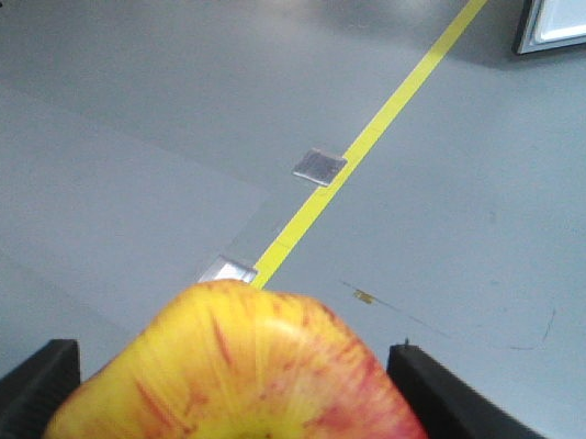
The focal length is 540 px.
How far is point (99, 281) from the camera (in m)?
1.398
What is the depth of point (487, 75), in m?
1.681
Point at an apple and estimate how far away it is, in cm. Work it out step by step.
Position in the image: (246, 412)
Edge pixels: (64, 403), (406, 403)
Span in the image = 406 - 64 = 342 px
Physical span ≈ 6.2 cm
Depth = focal length × physical span / span in the image = 540 × 6.2 / 342 = 9.8 cm
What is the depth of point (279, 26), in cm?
203.8
